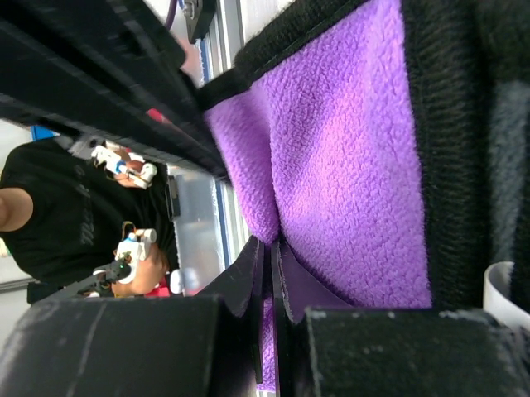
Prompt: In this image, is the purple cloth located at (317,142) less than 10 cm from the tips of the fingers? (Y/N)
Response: Y

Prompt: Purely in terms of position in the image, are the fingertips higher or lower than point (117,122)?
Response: lower

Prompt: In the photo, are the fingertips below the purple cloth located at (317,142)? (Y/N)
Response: Y

